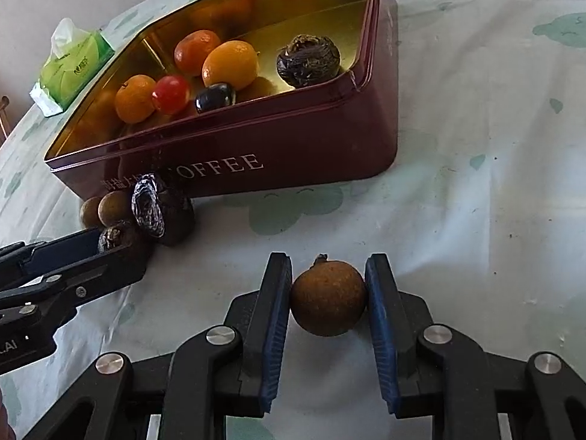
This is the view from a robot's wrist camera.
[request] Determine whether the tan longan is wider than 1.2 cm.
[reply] Yes
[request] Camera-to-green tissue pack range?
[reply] 44.1 cm
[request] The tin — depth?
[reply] 15.2 cm
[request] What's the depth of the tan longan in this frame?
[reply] 10.7 cm
